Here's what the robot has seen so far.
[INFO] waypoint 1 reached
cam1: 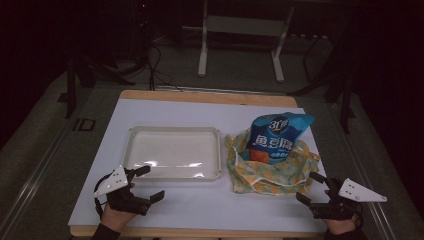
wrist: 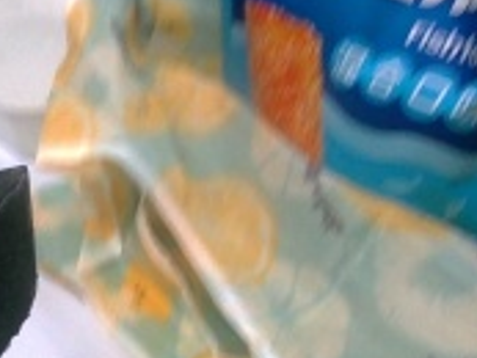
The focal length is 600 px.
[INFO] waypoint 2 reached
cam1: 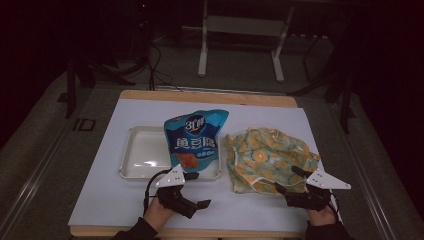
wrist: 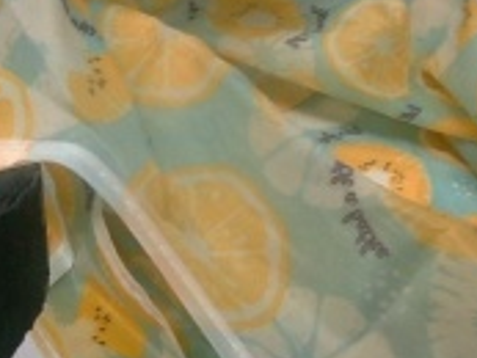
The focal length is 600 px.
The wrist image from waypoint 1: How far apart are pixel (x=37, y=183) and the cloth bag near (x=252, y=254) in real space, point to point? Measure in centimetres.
16.3 centimeters
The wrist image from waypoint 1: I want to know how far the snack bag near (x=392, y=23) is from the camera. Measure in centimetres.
19.6 centimeters
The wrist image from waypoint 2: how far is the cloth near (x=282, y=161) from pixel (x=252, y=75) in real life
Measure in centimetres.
11.0 centimeters
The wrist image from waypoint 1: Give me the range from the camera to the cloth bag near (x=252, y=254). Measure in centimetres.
20.9 centimeters
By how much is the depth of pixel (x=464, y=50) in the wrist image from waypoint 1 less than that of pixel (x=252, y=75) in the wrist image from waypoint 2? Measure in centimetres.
7.9 centimeters
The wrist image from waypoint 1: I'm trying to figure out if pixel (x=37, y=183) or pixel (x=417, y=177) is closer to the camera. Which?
pixel (x=417, y=177)
